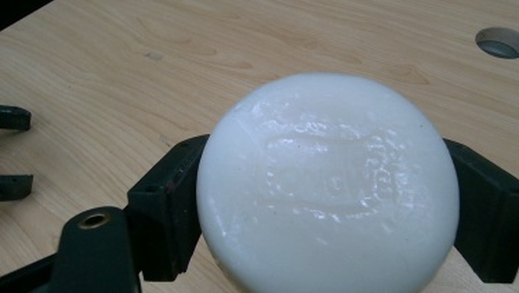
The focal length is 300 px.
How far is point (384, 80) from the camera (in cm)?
28.7
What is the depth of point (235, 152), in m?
0.074
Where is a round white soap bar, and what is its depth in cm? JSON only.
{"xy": [327, 195], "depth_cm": 6.9}
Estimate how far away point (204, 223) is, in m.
0.071
